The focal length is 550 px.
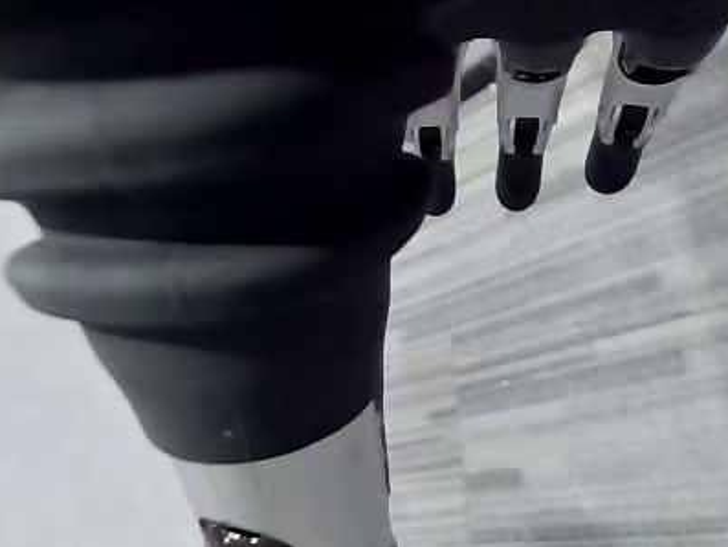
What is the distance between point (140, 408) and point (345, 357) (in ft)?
0.080

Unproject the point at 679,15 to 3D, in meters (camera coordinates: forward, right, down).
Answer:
(0.077, 0.045, -0.037)

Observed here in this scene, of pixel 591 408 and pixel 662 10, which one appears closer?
pixel 662 10

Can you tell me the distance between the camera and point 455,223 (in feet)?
3.178

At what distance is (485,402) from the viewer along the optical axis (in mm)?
808

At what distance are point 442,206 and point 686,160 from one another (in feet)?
2.165

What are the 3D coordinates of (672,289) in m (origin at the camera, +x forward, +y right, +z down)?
(0.651, 0.386, 0.018)

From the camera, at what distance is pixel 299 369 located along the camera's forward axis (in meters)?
0.059

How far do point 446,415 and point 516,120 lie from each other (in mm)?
751

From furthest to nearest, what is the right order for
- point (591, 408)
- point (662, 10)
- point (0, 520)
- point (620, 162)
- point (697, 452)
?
point (0, 520), point (591, 408), point (697, 452), point (620, 162), point (662, 10)

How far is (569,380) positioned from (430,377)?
10.02 inches

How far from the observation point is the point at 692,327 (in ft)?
2.031

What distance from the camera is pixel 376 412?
2.83 inches

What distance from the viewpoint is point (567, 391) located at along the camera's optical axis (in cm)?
71.4

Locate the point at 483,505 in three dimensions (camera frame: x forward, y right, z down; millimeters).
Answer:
(758, 170, 334)

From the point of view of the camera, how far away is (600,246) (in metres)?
0.744

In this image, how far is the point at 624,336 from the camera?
2.223 feet

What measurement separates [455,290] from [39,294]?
0.880 meters

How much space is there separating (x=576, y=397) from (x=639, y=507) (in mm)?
155

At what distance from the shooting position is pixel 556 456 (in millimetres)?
698

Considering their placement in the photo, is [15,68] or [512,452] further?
[512,452]

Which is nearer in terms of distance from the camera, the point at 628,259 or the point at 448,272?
the point at 628,259

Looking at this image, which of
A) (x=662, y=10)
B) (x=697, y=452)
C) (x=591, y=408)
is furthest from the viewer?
(x=591, y=408)
